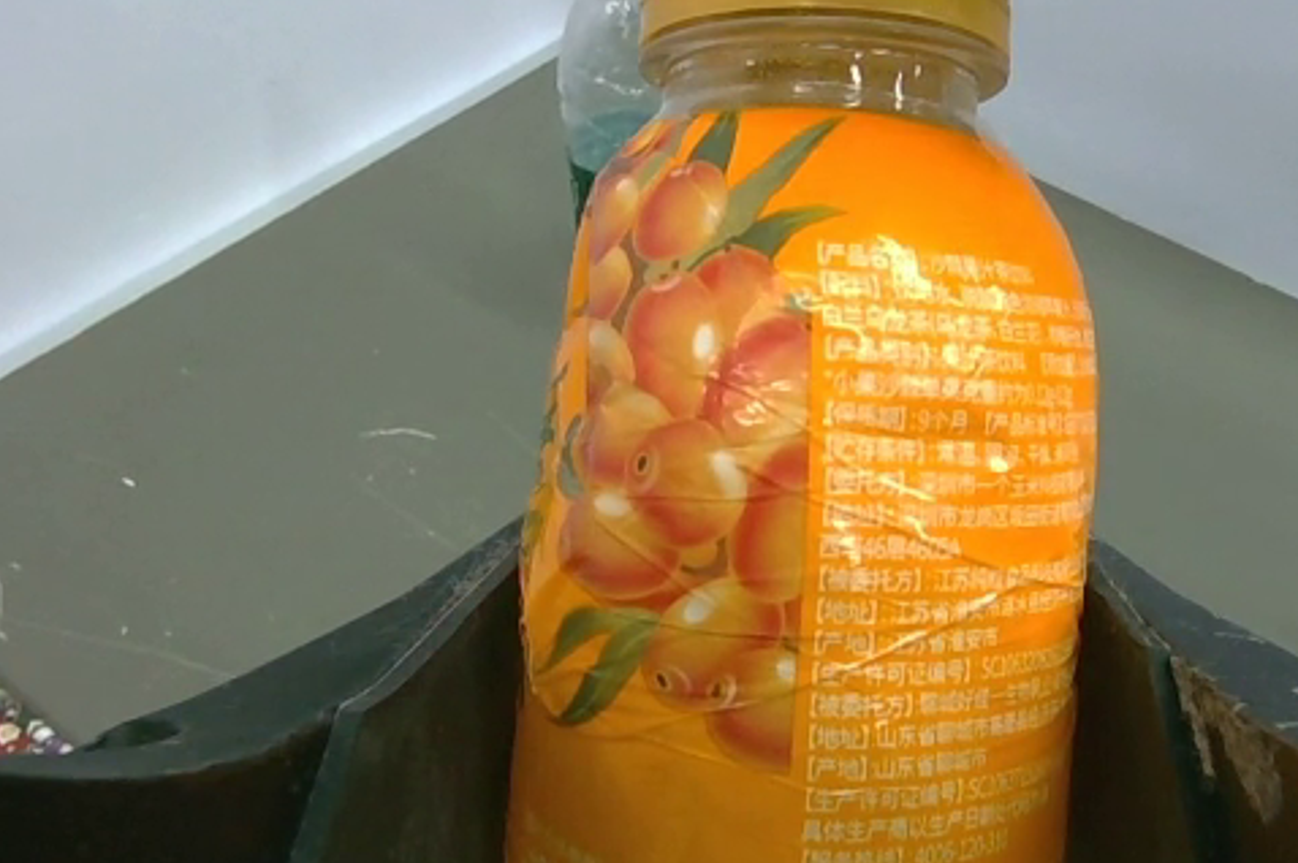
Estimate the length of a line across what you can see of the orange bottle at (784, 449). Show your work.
Actual size ≈ 5.4 cm
Opposite edges: (544, 430), (1093, 474)
Apparent size = sqrt((1093 - 544)^2 + (474 - 430)^2) = 551 px
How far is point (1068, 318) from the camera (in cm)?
10.3
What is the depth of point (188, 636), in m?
0.49
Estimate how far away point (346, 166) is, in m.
0.73
